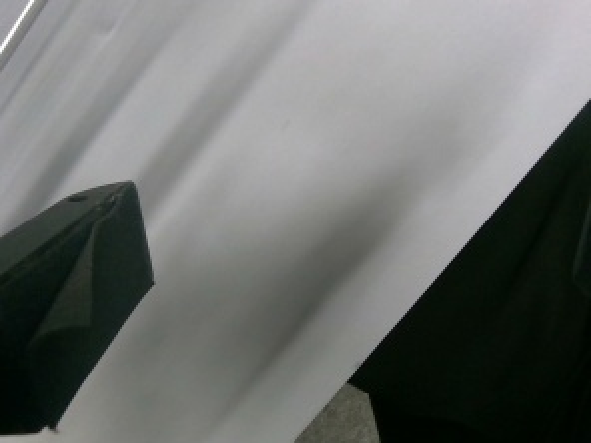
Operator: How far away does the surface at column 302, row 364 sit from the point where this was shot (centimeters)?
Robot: Approximately 13.7 centimeters.
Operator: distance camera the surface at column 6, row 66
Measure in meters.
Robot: Its depth is about 0.102 meters.
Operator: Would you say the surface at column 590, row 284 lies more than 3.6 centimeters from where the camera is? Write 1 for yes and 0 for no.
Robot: 1
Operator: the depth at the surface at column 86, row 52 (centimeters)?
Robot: 10.4 centimeters, roughly.
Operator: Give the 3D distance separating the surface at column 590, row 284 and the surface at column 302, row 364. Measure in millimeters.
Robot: Looks like 86 millimeters.
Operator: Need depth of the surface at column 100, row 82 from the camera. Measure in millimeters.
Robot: I'd say 106 millimeters.
